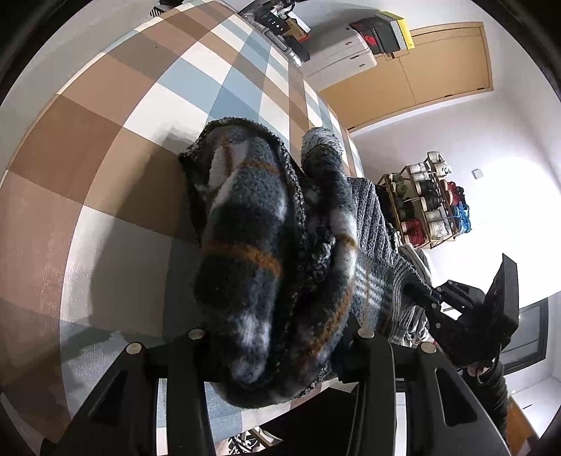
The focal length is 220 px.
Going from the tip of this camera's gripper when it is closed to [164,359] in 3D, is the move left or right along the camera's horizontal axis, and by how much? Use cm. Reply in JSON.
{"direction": "left", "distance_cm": 4.6}

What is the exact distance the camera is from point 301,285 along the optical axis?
0.083 metres

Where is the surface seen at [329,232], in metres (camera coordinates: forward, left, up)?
(0.091, -0.021, 0.002)

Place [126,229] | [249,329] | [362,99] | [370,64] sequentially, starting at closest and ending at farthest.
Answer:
[249,329], [126,229], [370,64], [362,99]

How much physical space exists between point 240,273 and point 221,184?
5.4cm

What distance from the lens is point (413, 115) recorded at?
5.557ft

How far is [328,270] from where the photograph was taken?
0.084 meters

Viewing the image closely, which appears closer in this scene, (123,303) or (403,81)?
(123,303)

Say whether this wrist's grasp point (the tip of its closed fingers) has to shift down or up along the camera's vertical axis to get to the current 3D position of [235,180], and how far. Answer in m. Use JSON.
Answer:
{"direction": "up", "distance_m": 0.059}

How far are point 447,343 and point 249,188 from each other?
0.261 metres

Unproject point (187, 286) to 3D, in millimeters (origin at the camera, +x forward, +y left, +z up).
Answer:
(123, 58, -30)

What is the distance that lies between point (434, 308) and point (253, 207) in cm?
25.1

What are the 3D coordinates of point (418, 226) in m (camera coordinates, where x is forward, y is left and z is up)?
(1.263, -0.950, 0.078)

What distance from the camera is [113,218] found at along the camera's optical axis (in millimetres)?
92

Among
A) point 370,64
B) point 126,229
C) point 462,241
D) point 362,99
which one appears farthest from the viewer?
point 362,99

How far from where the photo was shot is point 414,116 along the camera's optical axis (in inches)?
66.47

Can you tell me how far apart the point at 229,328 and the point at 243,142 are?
0.091 m

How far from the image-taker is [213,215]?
0.085 metres

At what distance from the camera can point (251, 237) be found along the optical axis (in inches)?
3.20

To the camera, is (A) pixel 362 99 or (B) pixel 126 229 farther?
(A) pixel 362 99

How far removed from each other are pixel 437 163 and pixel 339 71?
98.6 cm

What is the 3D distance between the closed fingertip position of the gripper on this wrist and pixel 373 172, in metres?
2.029

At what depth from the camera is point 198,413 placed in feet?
0.135

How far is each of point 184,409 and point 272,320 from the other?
4.8cm

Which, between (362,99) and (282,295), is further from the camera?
(362,99)

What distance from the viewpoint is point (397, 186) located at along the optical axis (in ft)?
4.703

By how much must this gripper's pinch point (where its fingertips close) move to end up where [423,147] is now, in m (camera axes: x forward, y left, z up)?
(1.455, -1.366, 0.899)
